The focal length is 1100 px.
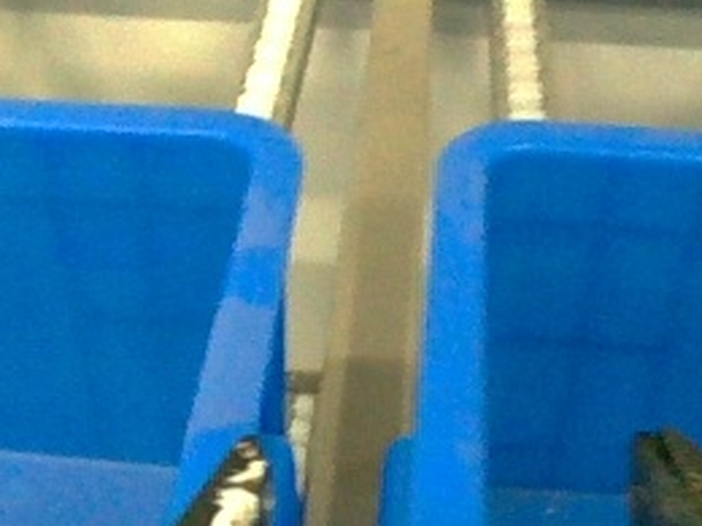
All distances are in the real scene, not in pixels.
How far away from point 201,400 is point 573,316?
0.155 meters

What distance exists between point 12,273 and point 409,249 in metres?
0.208

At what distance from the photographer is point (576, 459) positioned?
0.398m

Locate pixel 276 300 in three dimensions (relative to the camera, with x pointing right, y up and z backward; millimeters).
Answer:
(-18, -9, -269)

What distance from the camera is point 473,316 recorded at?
265mm

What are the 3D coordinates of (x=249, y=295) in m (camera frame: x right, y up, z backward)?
(-0.025, -0.008, -0.270)

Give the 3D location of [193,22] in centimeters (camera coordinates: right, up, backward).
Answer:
(-14.7, 22.6, -101.1)

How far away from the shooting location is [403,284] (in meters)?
0.491

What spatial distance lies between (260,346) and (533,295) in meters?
0.123

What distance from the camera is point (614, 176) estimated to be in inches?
12.64

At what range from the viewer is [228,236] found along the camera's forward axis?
341mm

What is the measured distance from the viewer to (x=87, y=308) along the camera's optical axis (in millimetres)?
368

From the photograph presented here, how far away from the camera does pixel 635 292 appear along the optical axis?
0.347m

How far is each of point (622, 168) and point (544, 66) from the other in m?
0.435

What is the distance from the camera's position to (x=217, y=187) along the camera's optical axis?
1.084ft

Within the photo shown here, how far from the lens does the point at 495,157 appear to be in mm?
316

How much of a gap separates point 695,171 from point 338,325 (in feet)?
0.606
